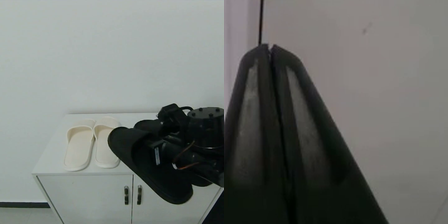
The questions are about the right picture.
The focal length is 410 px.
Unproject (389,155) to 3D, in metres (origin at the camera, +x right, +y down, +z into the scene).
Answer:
(0.052, 0.044, 0.457)

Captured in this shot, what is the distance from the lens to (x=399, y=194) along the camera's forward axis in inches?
20.29

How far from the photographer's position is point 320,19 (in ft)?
1.013

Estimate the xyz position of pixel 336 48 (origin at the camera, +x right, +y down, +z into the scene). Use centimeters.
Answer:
(-0.1, -5.1, 33.4)

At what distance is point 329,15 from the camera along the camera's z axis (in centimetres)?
31.0

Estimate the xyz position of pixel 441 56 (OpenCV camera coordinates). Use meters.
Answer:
(0.086, -0.048, 0.373)

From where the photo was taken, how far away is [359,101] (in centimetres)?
38.6

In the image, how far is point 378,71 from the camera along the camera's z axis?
1.202 feet

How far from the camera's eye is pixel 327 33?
321 millimetres

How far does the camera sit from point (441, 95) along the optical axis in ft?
1.343

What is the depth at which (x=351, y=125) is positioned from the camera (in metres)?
0.406

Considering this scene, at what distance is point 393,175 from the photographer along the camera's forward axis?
19.10 inches
